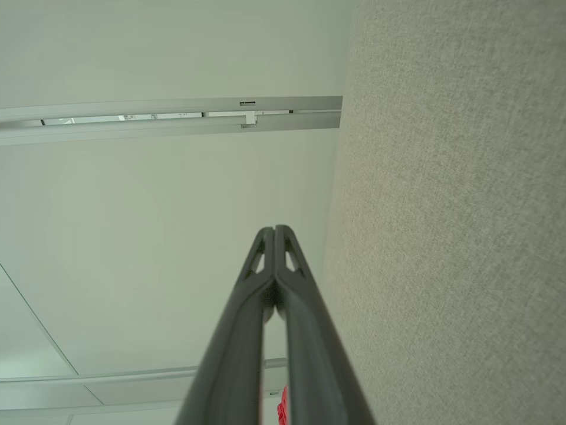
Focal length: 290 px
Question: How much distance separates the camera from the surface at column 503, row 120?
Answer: 5.8 in

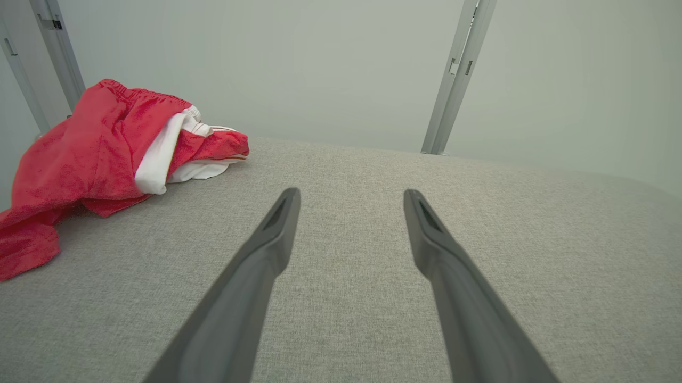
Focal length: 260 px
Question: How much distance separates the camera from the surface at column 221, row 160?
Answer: 13.1 in

